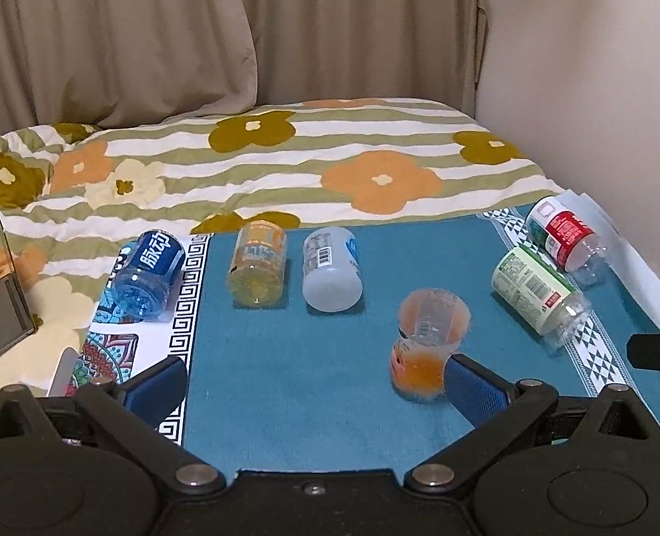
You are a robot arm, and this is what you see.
Locate a blue bottle with one point.
<145, 274>
Can you tell how far pixel <264, 420> is from the camera? Reply in plain English.
About 12.7in from the camera.
What depth would a depth sensor at the camera report for the green-label bottle? Reply in plain English.
The camera is 14.3in from the green-label bottle.
Tell me: the white bottle @ <332, 269> or pixel <53, 37>, which is nearer the camera? Reply in plain English.
The white bottle @ <332, 269>.
what depth is pixel <33, 122> at
Reply in plain English.
Close to 47.1in.
